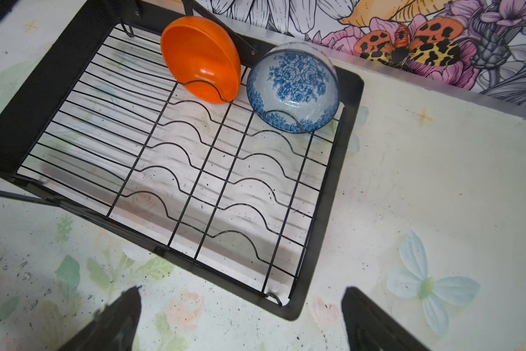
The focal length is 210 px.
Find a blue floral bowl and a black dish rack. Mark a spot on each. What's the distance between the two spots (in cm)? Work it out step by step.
Blue floral bowl: at (293, 88), depth ≈ 29.9 cm
Black dish rack: at (34, 108), depth ≈ 28.2 cm
Difference in the image plane ≈ 36.0 cm
Depth difference = 29.9 − 28.2 = 1.7 cm
Straight-line distance = √(difference in the image plane² + depth difference²) = √(36.0² + 1.7²) = 36.0 cm
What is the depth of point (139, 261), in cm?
27.6
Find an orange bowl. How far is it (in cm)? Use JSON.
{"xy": [201, 59], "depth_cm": 29.1}
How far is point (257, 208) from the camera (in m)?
0.277
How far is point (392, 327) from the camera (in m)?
0.073
